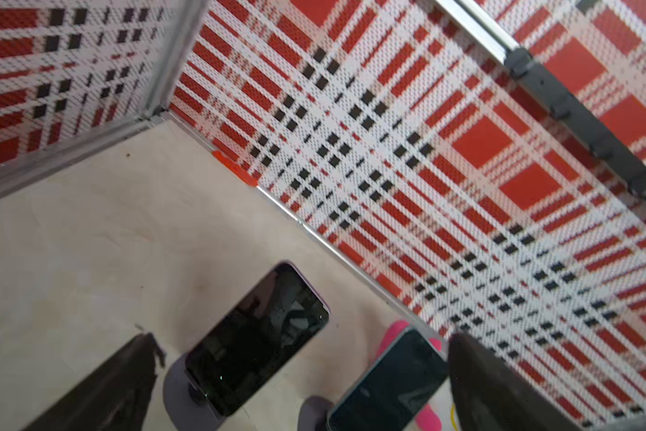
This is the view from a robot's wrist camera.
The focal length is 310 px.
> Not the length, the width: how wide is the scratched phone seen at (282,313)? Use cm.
Around 6.9 centimetres, I'd say.
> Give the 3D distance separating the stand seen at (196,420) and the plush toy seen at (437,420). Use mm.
I get 348 millimetres.
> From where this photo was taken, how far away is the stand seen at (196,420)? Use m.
The stand seen at (196,420) sits about 0.334 metres away.
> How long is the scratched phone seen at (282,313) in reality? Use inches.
I'd say 5.8 inches.
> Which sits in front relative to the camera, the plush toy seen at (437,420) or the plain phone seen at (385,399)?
It's the plain phone.
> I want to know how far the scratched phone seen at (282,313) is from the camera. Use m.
The depth is 0.297 metres.
